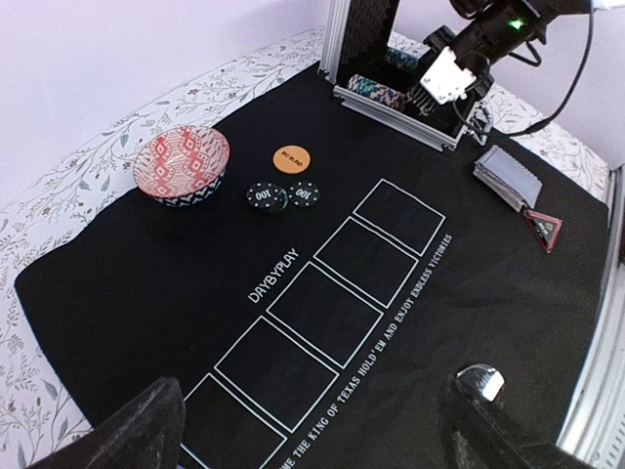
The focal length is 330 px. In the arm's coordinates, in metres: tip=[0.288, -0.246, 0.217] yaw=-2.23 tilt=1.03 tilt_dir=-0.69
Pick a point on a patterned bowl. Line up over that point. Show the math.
Patterned bowl: at (179, 171)
Spot straight below the gripper: (299, 417)
Error right in the image: about -0.160 m
Error up in the image: about 0.278 m
Image right, in the arm's axes = (cos(yaw), sin(yaw)) = (cos(-2.23), sin(-2.23)) = (-0.612, -0.790)
Image up, in the arm's axes = (-sin(yaw), cos(yaw)) = (0.790, -0.612)
Move = error right * image right + error up * image up = -0.160 * (-0.612, -0.790) + 0.278 * (0.790, -0.612) = (0.318, -0.044) m
New position = tip + move = (0.288, -0.246) + (0.318, -0.044) = (0.606, -0.290) m
Distance to move = sqrt(0.318^2 + (-0.044)^2) = 0.321 m
Lined up before moving (within 0.02 m)? 0.321 >= 0.02, so no
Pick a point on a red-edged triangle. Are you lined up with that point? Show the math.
Red-edged triangle: at (545, 227)
Spot straight below the gripper: (299, 417)
Error right in the image: about 0.337 m
Error up in the image: about 0.208 m
Image right, in the arm's axes = (cos(yaw), sin(yaw)) = (cos(-2.23), sin(-2.23)) = (-0.612, -0.790)
Image up, in the arm's axes = (-sin(yaw), cos(yaw)) = (0.790, -0.612)
Move = error right * image right + error up * image up = 0.337 * (-0.612, -0.790) + 0.208 * (0.790, -0.612) = (-0.042, -0.394) m
New position = tip + move = (0.288, -0.246) + (-0.042, -0.394) = (0.246, -0.640) m
Distance to move = sqrt((-0.042)^2 + (-0.394)^2) = 0.396 m
Lined up (within 0.02 m)? 0.396 >= 0.02, so no
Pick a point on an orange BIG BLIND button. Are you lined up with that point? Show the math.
Orange BIG BLIND button: at (291, 160)
Spot straight below the gripper: (299, 417)
Error right in the image: about -0.015 m
Error up in the image: about 0.305 m
Image right, in the arm's axes = (cos(yaw), sin(yaw)) = (cos(-2.23), sin(-2.23)) = (-0.612, -0.790)
Image up, in the arm's axes = (-sin(yaw), cos(yaw)) = (0.790, -0.612)
Move = error right * image right + error up * image up = -0.015 * (-0.612, -0.790) + 0.305 * (0.790, -0.612) = (0.250, -0.175) m
New position = tip + move = (0.288, -0.246) + (0.250, -0.175) = (0.538, -0.421) m
Distance to move = sqrt(0.250^2 + (-0.175)^2) = 0.305 m
Lined up (within 0.02 m)? 0.305 >= 0.02, so no
